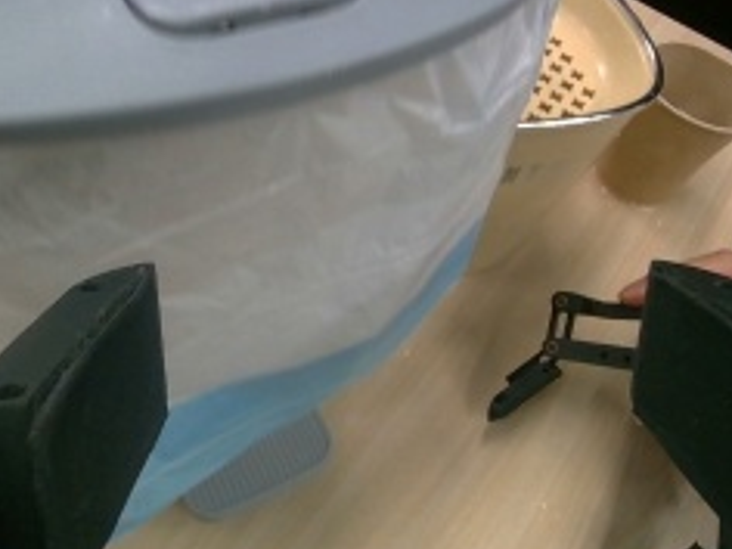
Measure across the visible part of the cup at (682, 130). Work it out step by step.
Actual span ≈ 9.5 cm
Edge pixels: (643, 203), (722, 59)
Apparent span = √((722 - 643)² + (203 - 59)²) = 164 px
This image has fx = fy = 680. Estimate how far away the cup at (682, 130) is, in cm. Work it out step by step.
Depth = focal length × actual span / apparent span = 680 × 9.5 / 164 = 39.4 cm
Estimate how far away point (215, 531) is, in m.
0.298
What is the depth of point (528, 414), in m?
0.347
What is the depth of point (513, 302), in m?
0.383
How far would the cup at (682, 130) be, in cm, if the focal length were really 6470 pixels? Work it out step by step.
Depth = focal length × actual span / apparent span = 6470 × 9.5 / 164 = 374.8 cm
